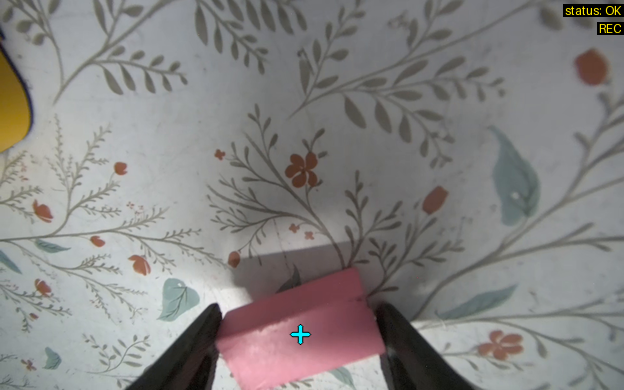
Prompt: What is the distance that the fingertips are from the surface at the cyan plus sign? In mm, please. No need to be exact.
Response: Roughly 13 millimeters.

